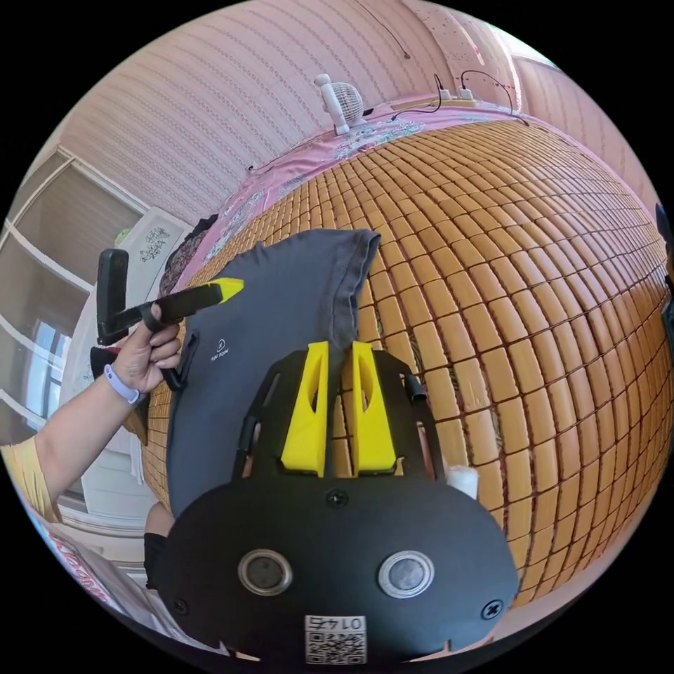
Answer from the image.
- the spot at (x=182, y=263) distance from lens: 31.0 in
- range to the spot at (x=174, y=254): 36.5 in
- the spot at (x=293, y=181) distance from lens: 17.2 in
